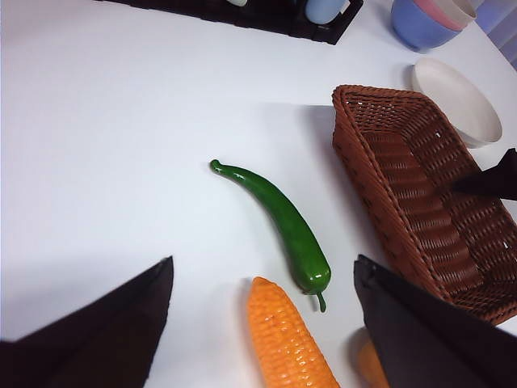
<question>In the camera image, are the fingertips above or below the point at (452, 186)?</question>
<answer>Below.</answer>
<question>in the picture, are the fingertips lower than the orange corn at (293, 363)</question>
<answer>No.</answer>
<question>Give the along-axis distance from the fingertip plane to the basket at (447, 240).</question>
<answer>~28.6 cm.</answer>
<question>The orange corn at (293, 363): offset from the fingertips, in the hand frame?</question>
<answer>2.0 cm to the right, then 12.9 cm down, then 8.5 cm forward.</answer>
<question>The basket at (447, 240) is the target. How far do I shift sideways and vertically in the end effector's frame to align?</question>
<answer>22.3 cm to the right, then 13.8 cm down.</answer>
